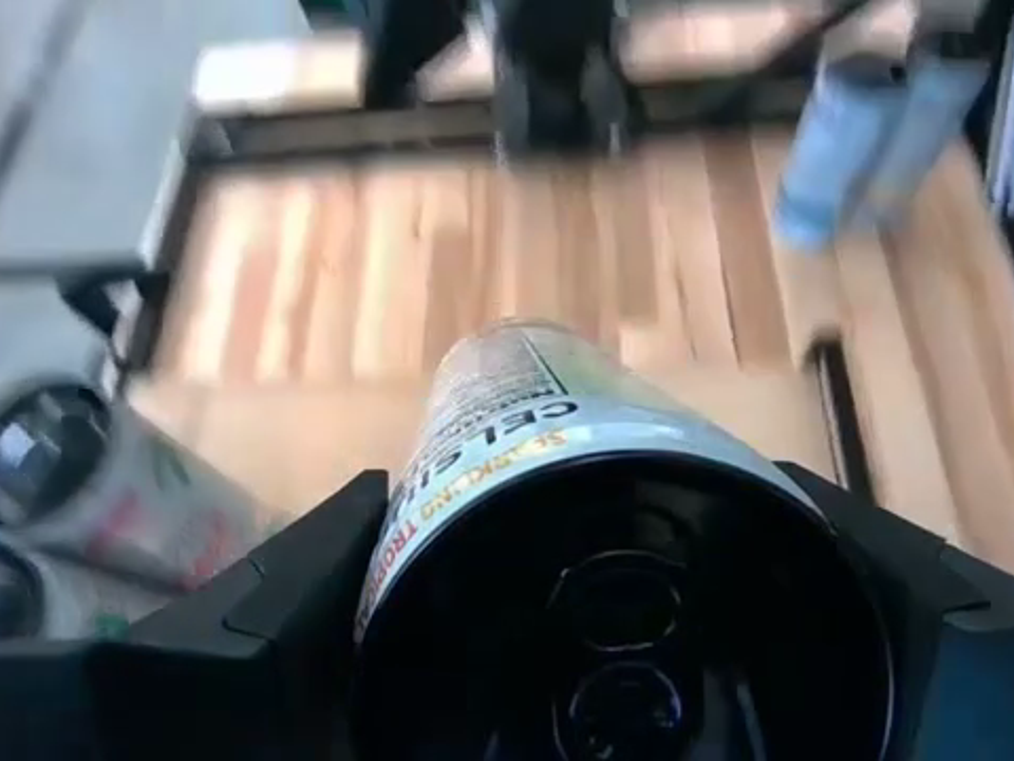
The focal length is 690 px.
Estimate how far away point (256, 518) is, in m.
0.306
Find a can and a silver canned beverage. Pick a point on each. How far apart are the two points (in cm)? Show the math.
Can: at (85, 487), depth ≈ 21.7 cm
Silver canned beverage: at (9, 595), depth ≈ 20.5 cm
Difference in the image plane ≈ 3.5 cm
Depth difference = 21.7 - 20.5 = 1.2 cm
Distance = √(difference in the image plane² + depth difference²) = √(3.5² + 1.2²) = 3.7 cm
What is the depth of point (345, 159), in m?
0.694
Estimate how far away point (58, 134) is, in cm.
215.3
